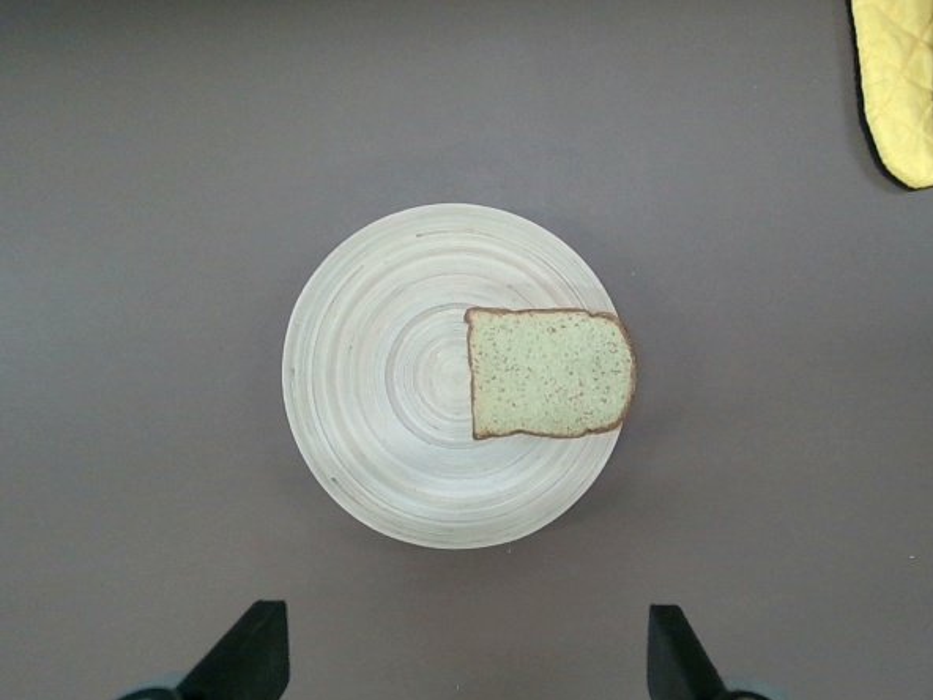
Q1. What advance is still needed to bring the fingertips level with the bread at pixel <555, 371> (cm)? A rough figure will do. Tell me briefly.
A1. 35 cm.

Q2. Tell me if the bread at pixel <555, 371> is further right than the fingers.
A2. Yes.

Q3. relative position of the plate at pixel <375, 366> wrt fingertips in gripper coords
[cm] A rough figure will do. Answer in a sentence.
A3. You'd move 11 cm to the left, 5 cm up and 39 cm forward.

Q4. Should the arm shift up or down, in the image from its camera, to be aimed at the bread at pixel <555, 371>? Tell me briefly.
A4. Up, toward the bread at pixel <555, 371>.

